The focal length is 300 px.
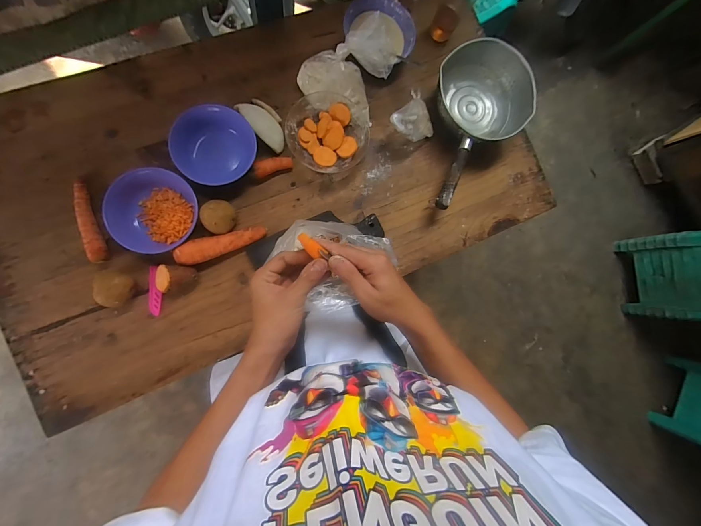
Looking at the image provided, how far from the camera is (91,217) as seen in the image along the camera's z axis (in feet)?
1.786

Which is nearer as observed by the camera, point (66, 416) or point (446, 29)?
point (66, 416)

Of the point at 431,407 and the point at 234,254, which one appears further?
the point at 234,254

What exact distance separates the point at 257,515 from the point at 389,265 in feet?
0.788

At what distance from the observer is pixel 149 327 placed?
0.550 meters

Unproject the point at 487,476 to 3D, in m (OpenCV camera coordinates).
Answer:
(0.099, 0.155, 0.218)

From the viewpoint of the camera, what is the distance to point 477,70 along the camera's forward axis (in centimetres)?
72.5

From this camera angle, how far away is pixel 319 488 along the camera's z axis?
196mm

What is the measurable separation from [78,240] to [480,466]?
708 millimetres

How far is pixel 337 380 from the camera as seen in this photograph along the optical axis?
10.47 inches

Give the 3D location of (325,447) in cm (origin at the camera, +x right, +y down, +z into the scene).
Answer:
(-1.8, 13.1, 21.3)

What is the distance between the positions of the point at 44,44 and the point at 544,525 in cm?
132.0

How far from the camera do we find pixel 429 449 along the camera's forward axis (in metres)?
0.238

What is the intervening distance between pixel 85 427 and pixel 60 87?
138.6 cm

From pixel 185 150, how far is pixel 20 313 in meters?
0.402

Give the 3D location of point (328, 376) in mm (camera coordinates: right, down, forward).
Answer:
(-20, 103, 273)

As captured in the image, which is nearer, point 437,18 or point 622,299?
point 437,18

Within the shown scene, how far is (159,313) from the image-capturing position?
0.557m

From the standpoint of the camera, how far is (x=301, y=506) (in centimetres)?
19.0

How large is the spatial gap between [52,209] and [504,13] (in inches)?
65.68

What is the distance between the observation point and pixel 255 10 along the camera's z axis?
0.620 m

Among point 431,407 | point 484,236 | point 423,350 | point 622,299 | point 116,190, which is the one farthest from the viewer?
point 622,299

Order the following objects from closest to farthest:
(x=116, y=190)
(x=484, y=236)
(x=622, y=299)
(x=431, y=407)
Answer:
(x=431, y=407) → (x=116, y=190) → (x=484, y=236) → (x=622, y=299)
